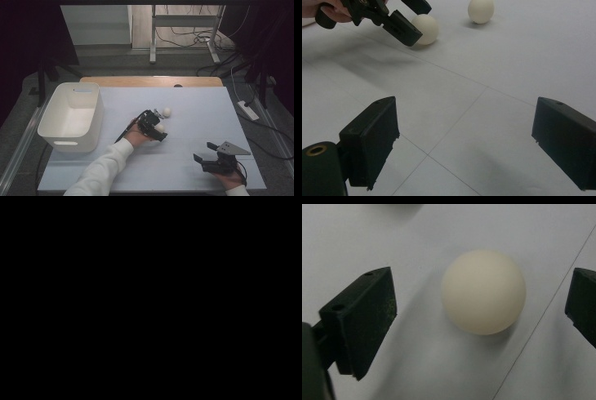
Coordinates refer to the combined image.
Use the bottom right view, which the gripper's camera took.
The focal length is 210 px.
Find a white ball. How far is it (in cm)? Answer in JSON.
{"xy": [483, 292], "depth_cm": 8.4}
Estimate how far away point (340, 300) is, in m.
0.071
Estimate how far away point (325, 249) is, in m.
0.124
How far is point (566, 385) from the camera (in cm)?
11.1
